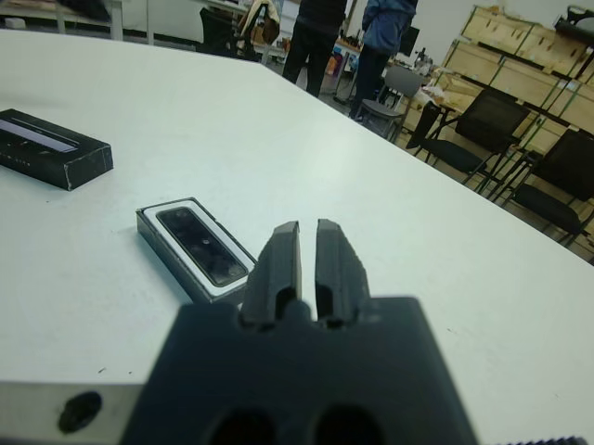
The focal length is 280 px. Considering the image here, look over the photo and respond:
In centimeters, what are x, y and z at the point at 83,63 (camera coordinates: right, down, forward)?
(-38.2, -30.0, 46.1)

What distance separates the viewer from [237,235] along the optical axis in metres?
0.258

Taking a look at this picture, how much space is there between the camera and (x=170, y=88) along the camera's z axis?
49.2 cm

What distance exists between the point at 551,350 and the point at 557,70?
2876mm

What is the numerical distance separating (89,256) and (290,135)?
14.85 inches

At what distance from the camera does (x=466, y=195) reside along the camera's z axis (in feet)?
1.768

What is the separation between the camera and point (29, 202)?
21.3 cm

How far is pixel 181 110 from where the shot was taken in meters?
0.434

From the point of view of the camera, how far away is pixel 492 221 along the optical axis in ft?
1.568

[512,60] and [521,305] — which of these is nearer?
[521,305]

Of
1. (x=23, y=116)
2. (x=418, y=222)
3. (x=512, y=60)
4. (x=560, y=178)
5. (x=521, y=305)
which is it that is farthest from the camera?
(x=512, y=60)

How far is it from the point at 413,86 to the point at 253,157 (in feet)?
9.387

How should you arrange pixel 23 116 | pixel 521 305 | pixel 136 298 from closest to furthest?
pixel 136 298, pixel 23 116, pixel 521 305

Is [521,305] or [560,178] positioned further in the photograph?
[560,178]

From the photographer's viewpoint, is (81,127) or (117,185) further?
(81,127)

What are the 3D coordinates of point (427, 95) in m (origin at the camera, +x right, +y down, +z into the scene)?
(1.106, -1.299, 2.512)

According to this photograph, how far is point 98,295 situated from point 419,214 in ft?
1.279

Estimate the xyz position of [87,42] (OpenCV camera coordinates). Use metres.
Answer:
(-0.450, -0.403, 0.549)

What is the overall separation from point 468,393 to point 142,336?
0.231 m

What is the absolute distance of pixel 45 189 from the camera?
0.751ft

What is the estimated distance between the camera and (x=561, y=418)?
0.697 feet

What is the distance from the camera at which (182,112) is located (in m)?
0.429

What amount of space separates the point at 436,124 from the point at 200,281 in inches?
111.75
